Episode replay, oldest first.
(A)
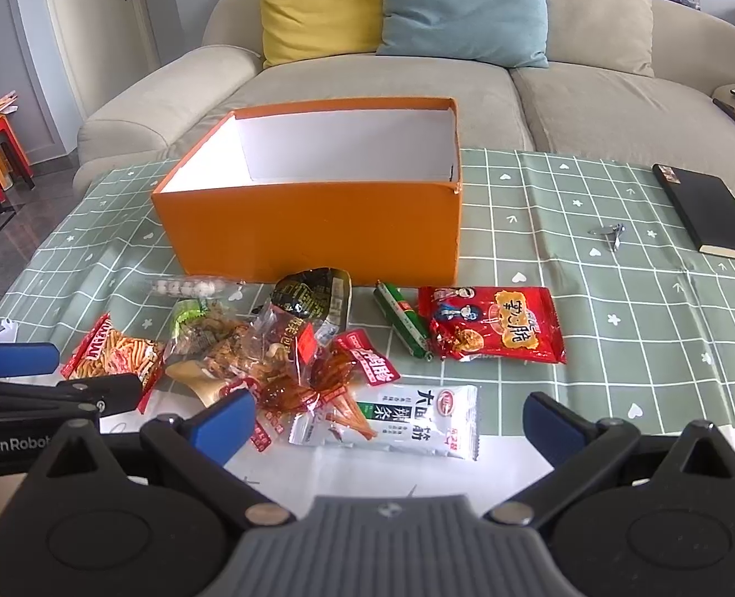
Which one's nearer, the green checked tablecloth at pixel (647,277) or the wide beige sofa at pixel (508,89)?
the green checked tablecloth
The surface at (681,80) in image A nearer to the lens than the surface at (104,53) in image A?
yes
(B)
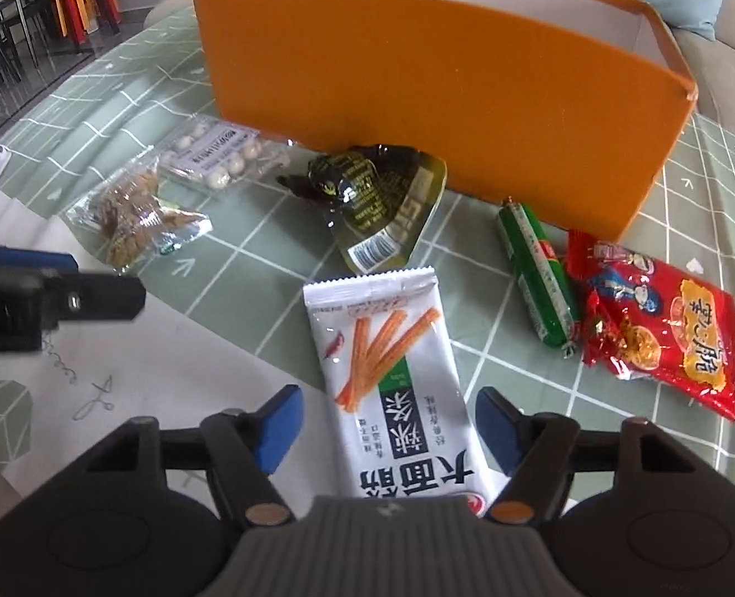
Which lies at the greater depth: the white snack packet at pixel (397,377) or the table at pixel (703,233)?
the table
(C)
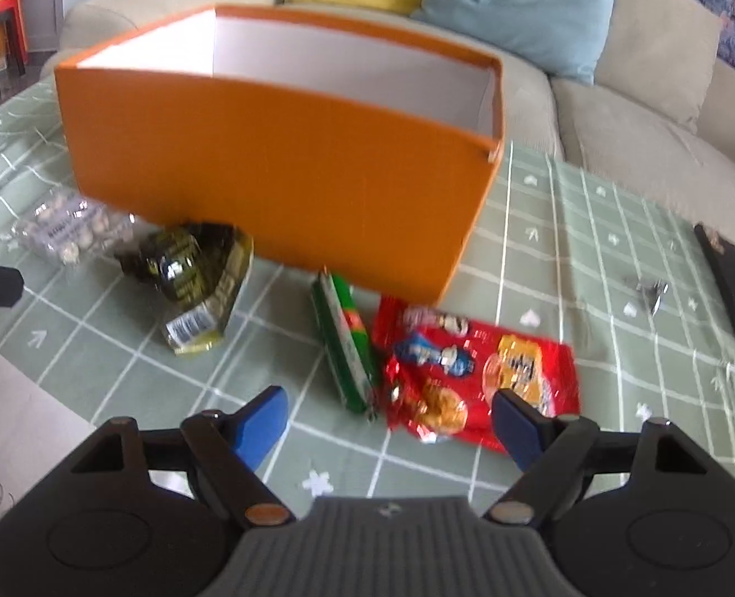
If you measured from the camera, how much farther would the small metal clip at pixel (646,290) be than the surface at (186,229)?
0.073 m
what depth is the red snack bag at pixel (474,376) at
0.197 m
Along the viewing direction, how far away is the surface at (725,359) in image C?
0.268 m
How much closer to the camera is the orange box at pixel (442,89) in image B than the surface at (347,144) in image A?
0.324 m
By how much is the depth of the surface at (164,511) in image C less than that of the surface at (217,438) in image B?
0.027 m
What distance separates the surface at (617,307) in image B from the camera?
0.166 m
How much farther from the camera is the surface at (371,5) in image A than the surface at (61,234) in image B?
0.709 m
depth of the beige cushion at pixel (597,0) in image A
0.777 m
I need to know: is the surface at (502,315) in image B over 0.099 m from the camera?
yes
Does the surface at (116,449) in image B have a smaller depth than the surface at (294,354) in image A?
yes
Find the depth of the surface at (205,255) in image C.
0.230 m
